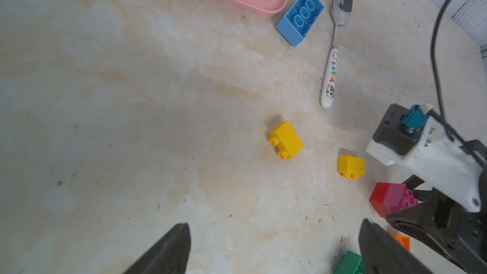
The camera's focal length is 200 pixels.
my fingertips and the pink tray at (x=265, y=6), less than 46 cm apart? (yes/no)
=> yes
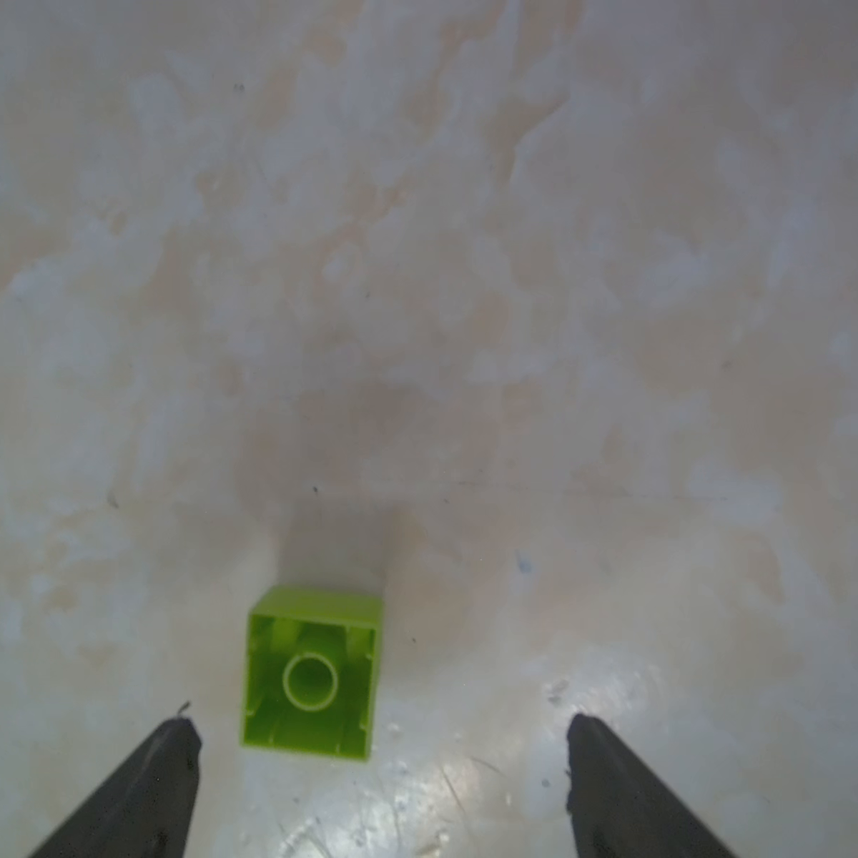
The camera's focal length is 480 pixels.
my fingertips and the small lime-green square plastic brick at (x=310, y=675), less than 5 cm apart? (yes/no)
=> yes
